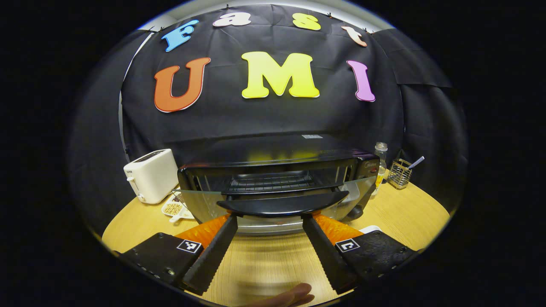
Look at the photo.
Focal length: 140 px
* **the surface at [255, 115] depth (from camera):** 49cm.
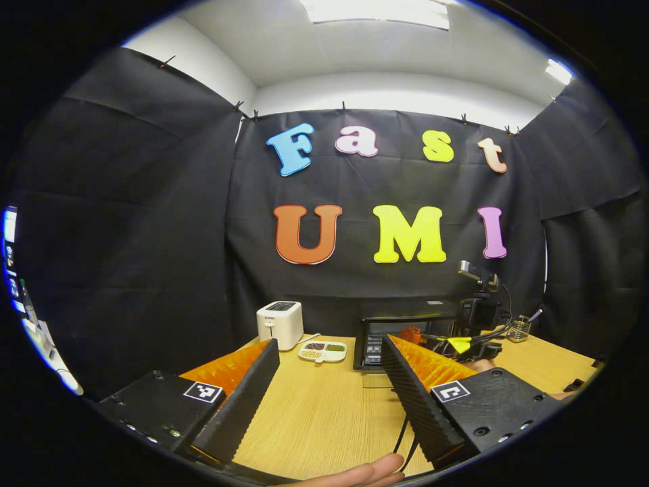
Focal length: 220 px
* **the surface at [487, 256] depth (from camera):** 79cm.
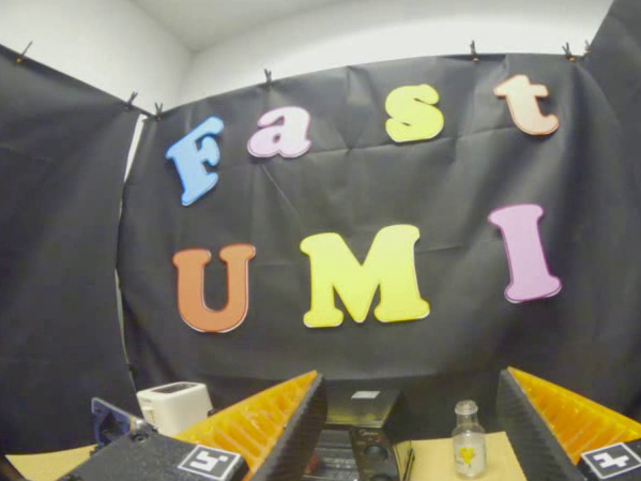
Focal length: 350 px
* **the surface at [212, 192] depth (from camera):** 117cm.
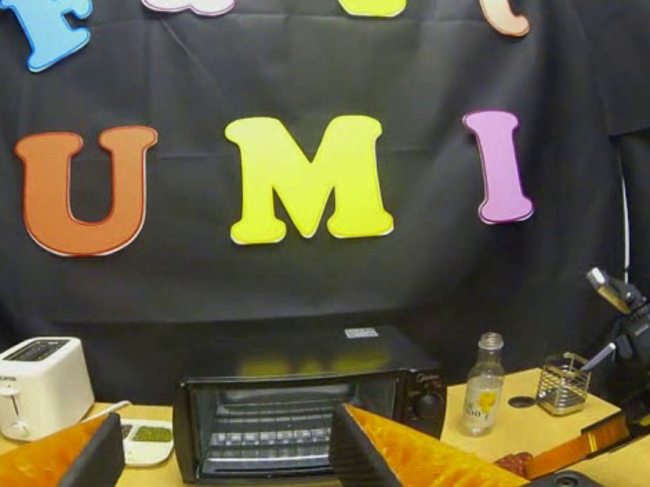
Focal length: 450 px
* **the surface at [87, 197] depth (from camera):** 76cm.
